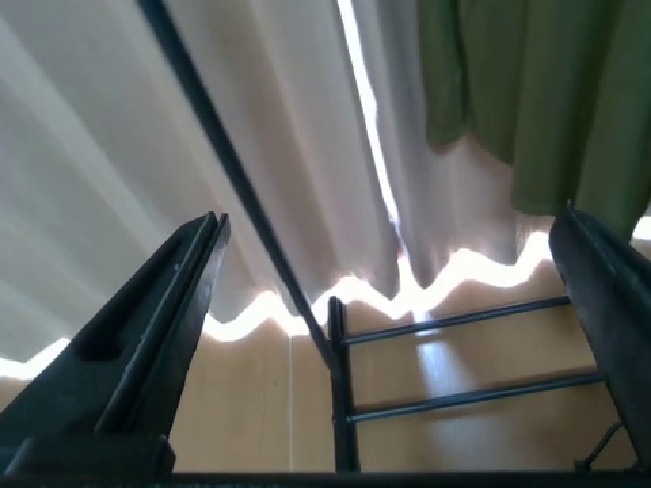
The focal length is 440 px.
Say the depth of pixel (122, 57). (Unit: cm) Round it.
About 61 cm from the camera.

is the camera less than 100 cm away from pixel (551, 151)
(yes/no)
Yes.

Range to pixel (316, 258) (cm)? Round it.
93 cm from the camera.

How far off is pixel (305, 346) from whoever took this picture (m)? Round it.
Somewhere near 0.96 m.

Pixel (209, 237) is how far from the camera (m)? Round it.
I'd say 0.16 m.

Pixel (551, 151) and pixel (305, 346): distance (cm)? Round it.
Roughly 66 cm.

